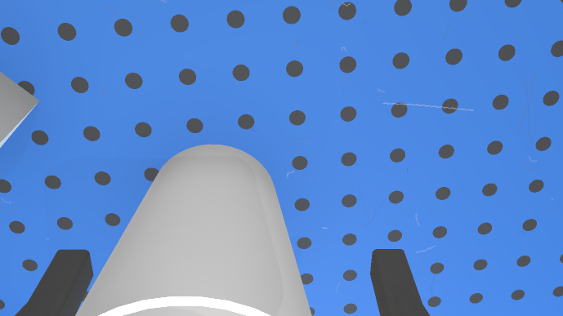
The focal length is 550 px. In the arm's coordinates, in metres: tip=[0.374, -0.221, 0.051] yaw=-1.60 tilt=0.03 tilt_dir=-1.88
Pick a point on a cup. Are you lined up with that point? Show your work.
Cup: pixel (200, 260)
Spot straight below the gripper: (241, 100)
Error right in the image: about -0.010 m
Error up in the image: about -0.010 m
Image right, in the arm's axes = (cos(yaw), sin(yaw)) = (cos(-1.60), sin(-1.60)) = (-0.029, -1.000)
Image up, in the arm's axes = (-sin(yaw), cos(yaw)) = (1.000, -0.029)
Move = error right * image right + error up * image up = -0.010 * (-0.029, -1.000) + (-0.010) * (1.000, -0.029) = (-0.010, 0.010) m
Target = tip + move = (0.374, -0.221) + (-0.010, 0.010) = (0.364, -0.211) m
Length of the move = sqrt((-0.010)^2 + 0.010^2) = 0.014 m
Lined up (within 0.02 m)? 0.014 < 0.02, so yes
